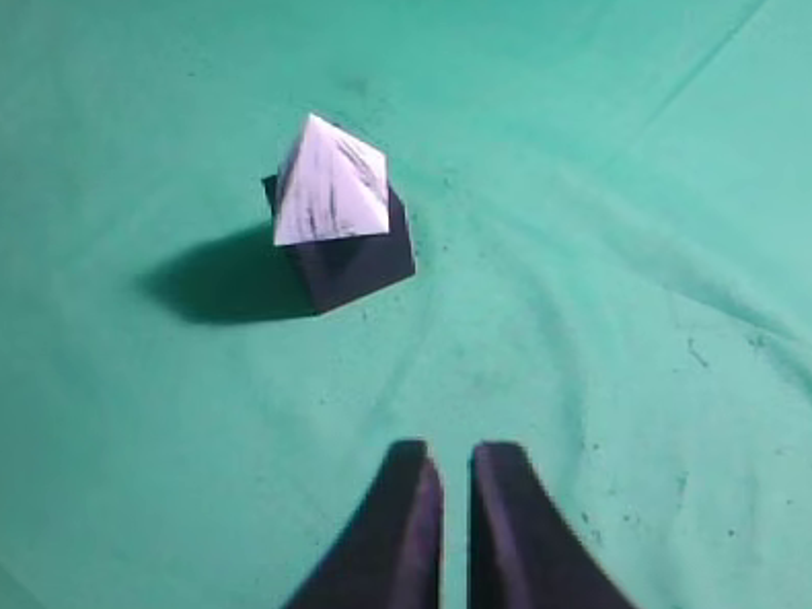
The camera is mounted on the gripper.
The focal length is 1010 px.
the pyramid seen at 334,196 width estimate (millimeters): 58
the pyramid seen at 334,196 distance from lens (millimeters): 520
